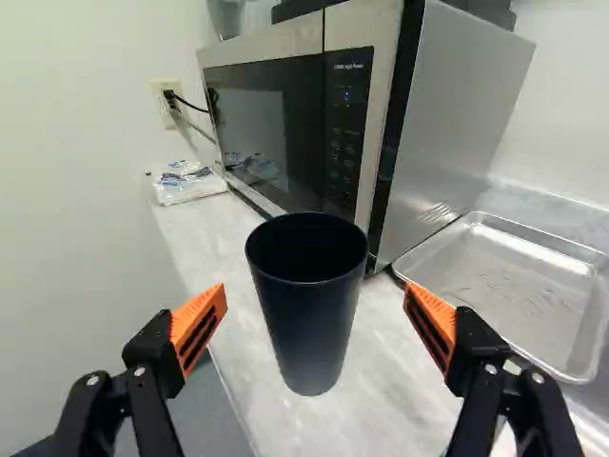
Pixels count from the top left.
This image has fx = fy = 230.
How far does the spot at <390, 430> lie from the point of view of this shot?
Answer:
roughly 20.6 cm
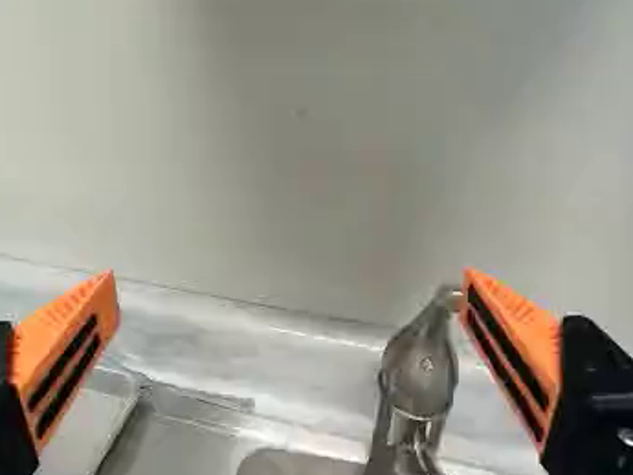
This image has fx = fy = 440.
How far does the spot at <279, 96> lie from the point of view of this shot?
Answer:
roughly 31.4 cm
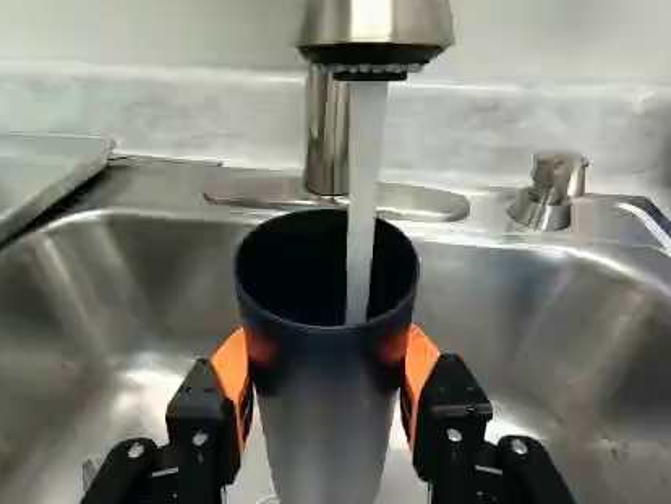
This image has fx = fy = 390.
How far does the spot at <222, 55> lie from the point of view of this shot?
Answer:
roughly 42.9 cm
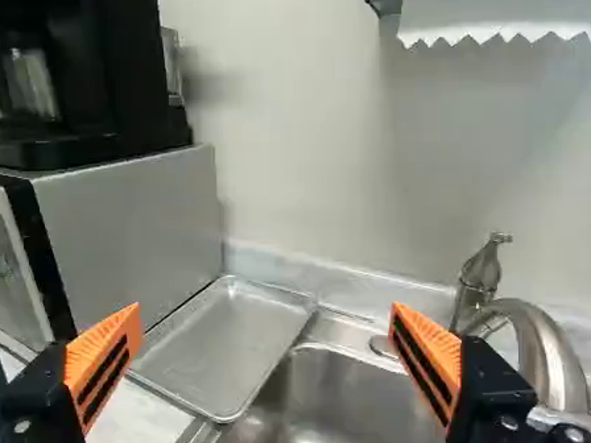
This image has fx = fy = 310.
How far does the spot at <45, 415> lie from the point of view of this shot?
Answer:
roughly 9.6 cm
